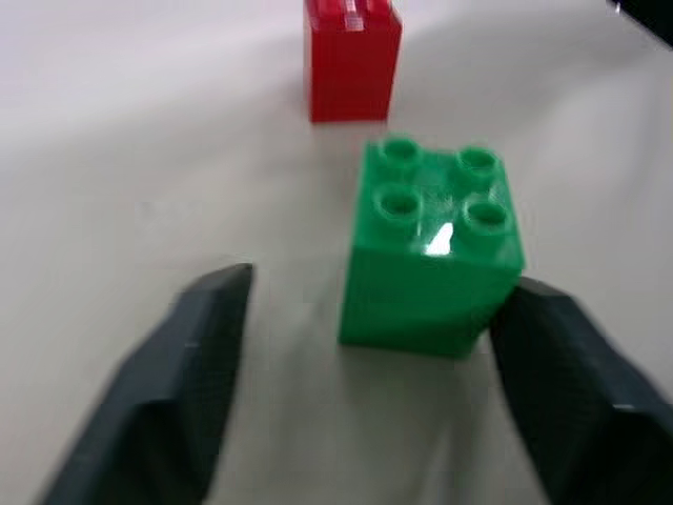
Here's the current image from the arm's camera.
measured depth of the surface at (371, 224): 0.08 metres.
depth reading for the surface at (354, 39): 0.15 metres.
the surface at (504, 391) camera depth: 0.09 metres.
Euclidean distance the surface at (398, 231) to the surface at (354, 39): 0.11 metres.
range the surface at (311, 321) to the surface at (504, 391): 0.05 metres.
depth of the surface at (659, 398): 0.06 metres.
